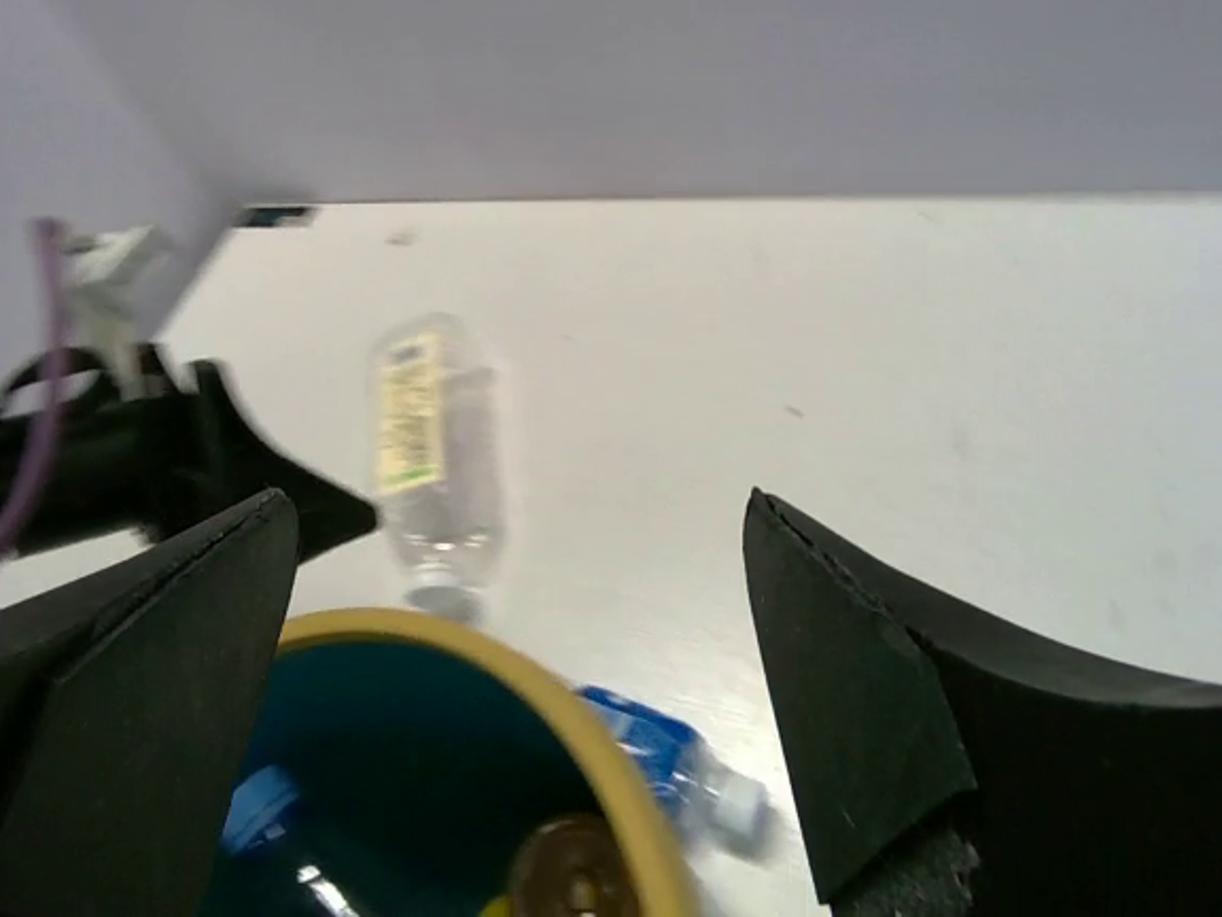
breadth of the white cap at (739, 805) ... 2.9 cm
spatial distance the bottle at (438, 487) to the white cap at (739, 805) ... 27.3 cm
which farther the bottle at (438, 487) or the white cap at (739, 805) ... the bottle
